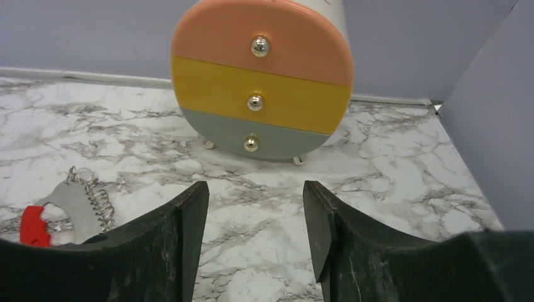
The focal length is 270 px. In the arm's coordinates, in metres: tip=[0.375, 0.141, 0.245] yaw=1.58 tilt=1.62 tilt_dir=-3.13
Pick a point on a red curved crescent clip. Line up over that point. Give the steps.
Red curved crescent clip: pixel (34, 235)
Where the gripper would land: (245, 301)
Gap right in the image ~ -0.266 m
Gap up in the image ~ 0.069 m
Image right, in the arm's axes = (cos(yaw), sin(yaw)) = (cos(1.58), sin(1.58)) = (-0.009, 1.000)
Image up, in the arm's axes = (-sin(yaw), cos(yaw)) = (-1.000, -0.009)
Move = gap right * image right + gap up * image up = -0.266 * (-0.009, 1.000) + 0.069 * (-1.000, -0.009) = (-0.067, -0.267) m
New position = tip + move = (0.375, 0.141) + (-0.067, -0.267) = (0.308, -0.126) m
Length of the move = sqrt((-0.067)**2 + (-0.267)**2) = 0.275 m
Already lined up (within 0.02 m)? 0.275 >= 0.02, so no
